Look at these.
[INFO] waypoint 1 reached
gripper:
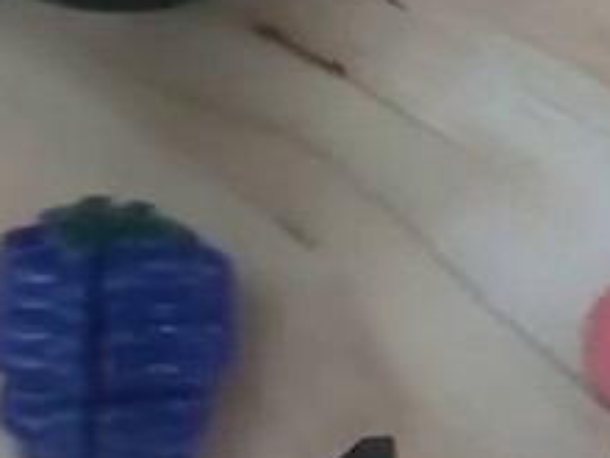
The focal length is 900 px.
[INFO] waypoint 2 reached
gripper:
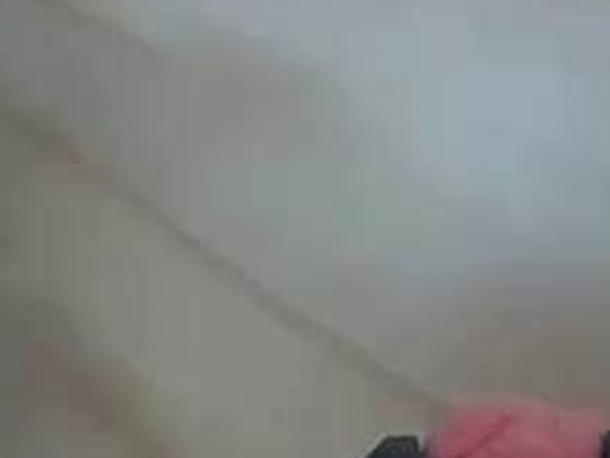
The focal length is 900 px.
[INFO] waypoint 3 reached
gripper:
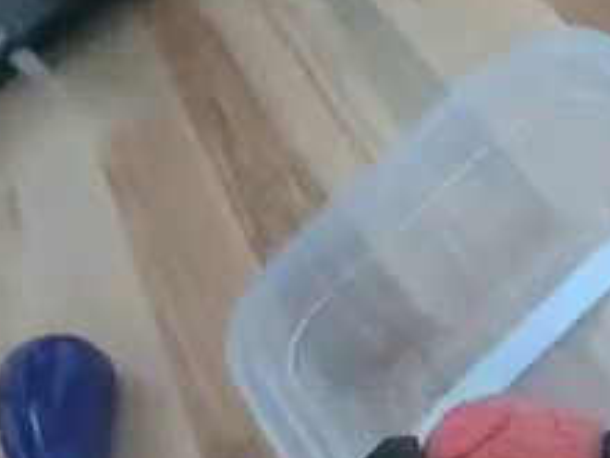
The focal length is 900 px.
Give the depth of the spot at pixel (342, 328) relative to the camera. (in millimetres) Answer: The spot at pixel (342, 328) sits about 258 mm away.
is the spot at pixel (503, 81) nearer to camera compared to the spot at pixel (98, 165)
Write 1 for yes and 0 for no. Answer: 1
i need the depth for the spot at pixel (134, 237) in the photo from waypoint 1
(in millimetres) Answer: Looks like 174 mm.
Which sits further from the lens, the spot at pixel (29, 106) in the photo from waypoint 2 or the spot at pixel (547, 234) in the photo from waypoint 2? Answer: My answer is the spot at pixel (29, 106) in the photo from waypoint 2.
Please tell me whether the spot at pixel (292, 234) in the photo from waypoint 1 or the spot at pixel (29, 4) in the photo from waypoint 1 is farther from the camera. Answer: My answer is the spot at pixel (29, 4) in the photo from waypoint 1.
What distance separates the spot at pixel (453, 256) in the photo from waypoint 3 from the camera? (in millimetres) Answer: I'd estimate 270 mm.
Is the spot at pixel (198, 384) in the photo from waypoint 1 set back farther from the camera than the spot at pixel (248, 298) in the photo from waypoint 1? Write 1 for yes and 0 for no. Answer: 0
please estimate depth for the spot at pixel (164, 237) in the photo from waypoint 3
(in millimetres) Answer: Around 350 mm.
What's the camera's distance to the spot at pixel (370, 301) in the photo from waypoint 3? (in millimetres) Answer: 277 mm, roughly.
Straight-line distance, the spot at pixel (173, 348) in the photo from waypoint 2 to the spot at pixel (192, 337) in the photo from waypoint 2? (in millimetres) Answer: About 3 mm, straight-line.
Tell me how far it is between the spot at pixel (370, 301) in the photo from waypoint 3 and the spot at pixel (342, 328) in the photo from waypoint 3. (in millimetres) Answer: approx 22 mm
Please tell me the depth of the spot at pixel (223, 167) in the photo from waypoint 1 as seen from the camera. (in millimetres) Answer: Roughly 216 mm from the viewpoint.
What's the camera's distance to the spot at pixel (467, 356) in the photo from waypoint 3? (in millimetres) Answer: 247 mm from the camera.
